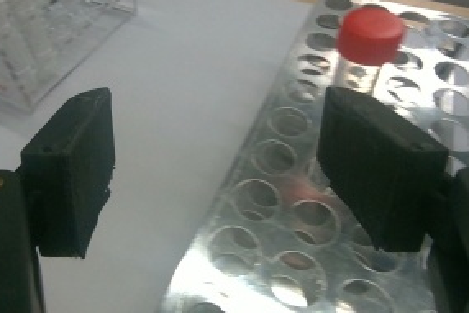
Set the gripper width for the red cap near column 371, row 31: how wide is it in cm? Round it. Tell me briefly.
=> 2 centimeters, roughly.
Length of the straight line joining the perforated metal rack near column 282, row 256 and the red cap near column 371, row 31 in cm? Round it. Tell me briefly.
=> Approximately 8 centimeters.
In this picture, how far from the camera is the perforated metal rack near column 282, row 256 in cm? Round it. Tell me briefly.
=> Looks like 13 centimeters.
